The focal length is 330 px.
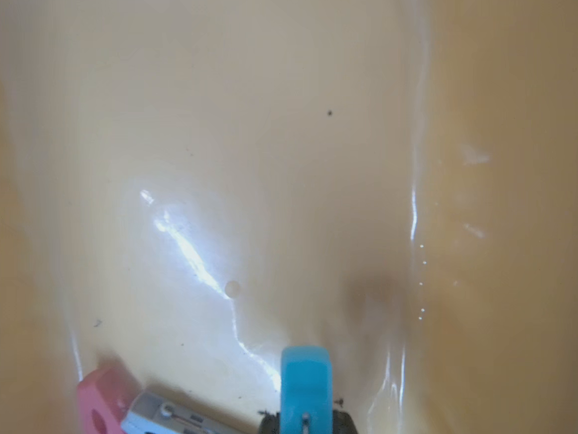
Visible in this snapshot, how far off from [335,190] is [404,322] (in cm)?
5.3

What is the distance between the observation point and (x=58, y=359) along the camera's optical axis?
12.9 cm

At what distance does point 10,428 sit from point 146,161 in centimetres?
9.6

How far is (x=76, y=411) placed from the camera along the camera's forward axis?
13.3 centimetres

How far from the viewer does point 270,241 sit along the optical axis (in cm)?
11.9

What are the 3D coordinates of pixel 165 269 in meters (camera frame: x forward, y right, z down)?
(0.123, -0.045, 0.018)

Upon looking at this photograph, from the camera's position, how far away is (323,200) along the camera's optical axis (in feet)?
0.38

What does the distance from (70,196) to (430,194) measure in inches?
4.96

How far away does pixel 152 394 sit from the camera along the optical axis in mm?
131

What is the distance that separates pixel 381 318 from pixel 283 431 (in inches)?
2.31

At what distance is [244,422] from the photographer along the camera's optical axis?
0.427ft

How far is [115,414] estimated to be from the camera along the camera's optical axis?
0.405 ft

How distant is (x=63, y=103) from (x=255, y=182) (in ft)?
0.22

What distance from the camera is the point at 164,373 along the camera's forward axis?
0.425ft

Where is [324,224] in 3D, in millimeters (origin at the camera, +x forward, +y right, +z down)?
(117, 12, 3)

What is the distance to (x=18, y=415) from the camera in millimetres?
116

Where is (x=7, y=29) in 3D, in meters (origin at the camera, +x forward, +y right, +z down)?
(0.113, -0.088, -0.055)

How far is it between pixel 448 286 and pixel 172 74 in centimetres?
11.8
